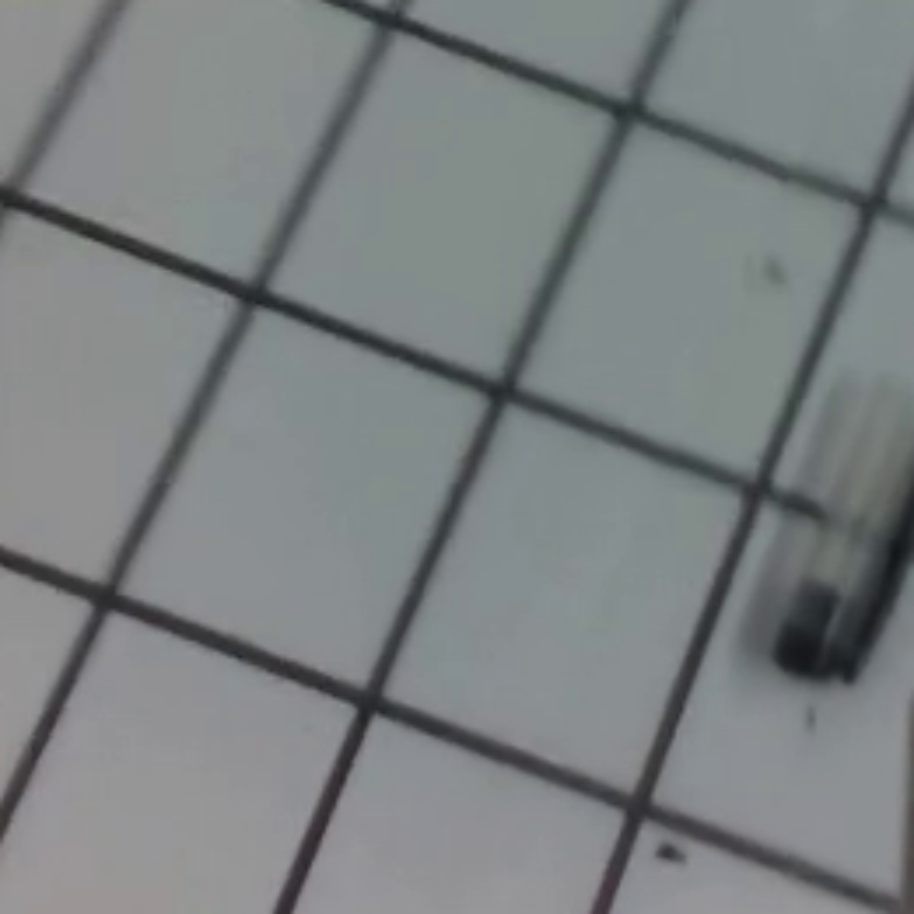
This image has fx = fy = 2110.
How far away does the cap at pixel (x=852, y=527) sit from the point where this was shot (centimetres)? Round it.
33 centimetres

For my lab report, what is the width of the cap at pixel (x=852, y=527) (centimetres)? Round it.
2 centimetres

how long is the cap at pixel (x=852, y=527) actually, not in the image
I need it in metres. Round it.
0.05 metres

